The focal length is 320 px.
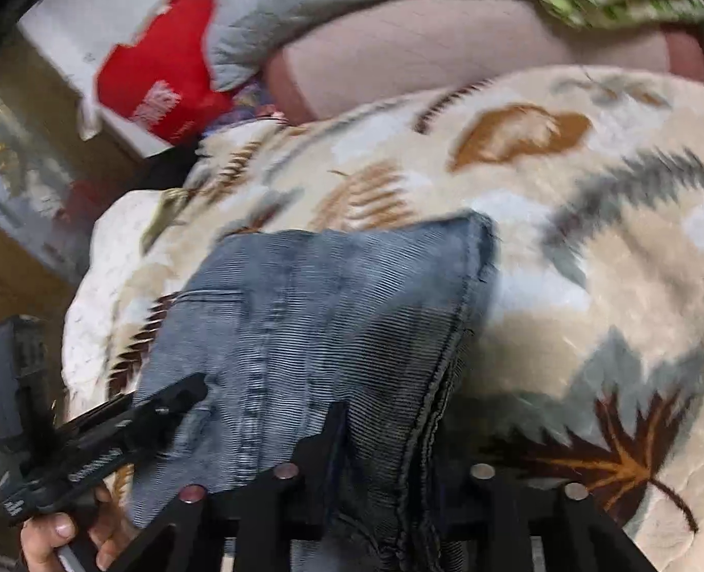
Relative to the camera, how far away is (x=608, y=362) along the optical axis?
108 millimetres

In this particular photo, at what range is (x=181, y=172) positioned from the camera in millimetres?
630

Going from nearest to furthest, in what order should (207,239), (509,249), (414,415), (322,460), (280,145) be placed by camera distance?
(322,460) < (414,415) < (509,249) < (207,239) < (280,145)

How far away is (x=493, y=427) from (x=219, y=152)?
67.7 centimetres

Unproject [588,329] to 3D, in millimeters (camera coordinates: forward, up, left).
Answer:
(117, -17, -110)

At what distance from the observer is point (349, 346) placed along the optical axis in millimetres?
135

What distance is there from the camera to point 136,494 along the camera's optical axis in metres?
0.136

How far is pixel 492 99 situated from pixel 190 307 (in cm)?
36.7

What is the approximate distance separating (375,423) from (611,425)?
0.107 meters

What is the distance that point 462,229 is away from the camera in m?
0.140

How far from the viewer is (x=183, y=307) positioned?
0.702 ft

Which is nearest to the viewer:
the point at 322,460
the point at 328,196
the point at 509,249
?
the point at 322,460

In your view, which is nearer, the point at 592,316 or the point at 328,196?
the point at 592,316

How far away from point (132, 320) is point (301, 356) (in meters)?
0.326

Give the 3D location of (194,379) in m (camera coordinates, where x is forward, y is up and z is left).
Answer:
(0.169, -0.053, 0.097)

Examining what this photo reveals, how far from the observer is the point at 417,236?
0.487ft

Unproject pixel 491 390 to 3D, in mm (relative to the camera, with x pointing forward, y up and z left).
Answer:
(130, -47, -64)

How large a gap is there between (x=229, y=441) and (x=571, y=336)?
176 millimetres

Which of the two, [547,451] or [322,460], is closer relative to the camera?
[322,460]

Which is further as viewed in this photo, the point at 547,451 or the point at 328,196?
the point at 328,196

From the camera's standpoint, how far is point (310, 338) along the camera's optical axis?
0.149 m

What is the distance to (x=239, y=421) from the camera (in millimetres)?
143

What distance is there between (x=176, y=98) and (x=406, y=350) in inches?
27.42
